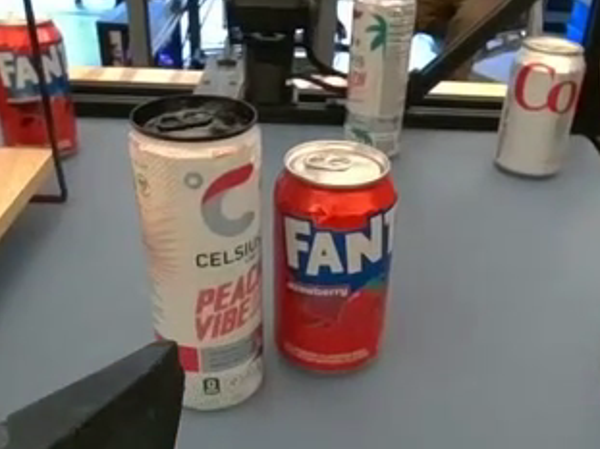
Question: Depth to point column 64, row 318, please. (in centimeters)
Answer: About 42.4 centimeters.

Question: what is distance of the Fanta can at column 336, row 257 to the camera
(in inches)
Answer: Maybe 13.1 inches.

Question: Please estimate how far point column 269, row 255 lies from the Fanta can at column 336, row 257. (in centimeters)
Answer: Approximately 17.4 centimeters.

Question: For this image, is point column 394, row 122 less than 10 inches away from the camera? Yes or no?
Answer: no

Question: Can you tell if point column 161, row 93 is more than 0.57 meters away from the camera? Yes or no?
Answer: yes

